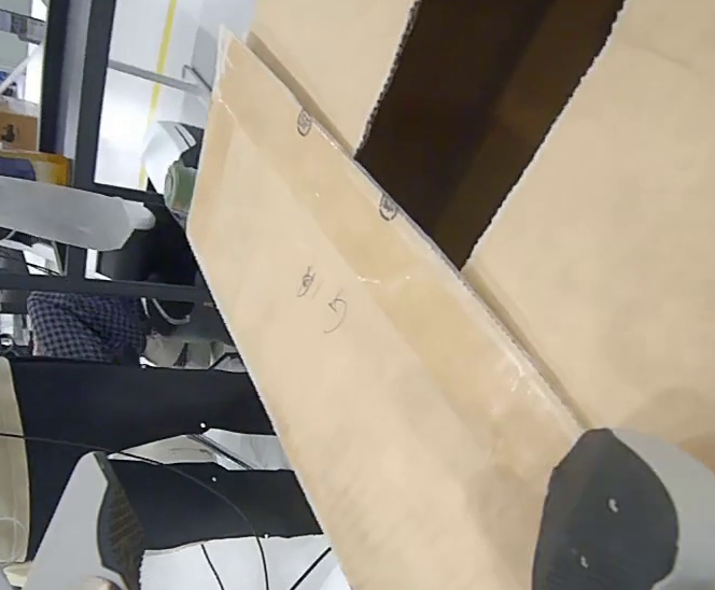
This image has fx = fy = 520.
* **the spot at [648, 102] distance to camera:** 112 mm
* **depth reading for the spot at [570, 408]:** 122 mm
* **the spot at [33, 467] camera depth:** 830 mm
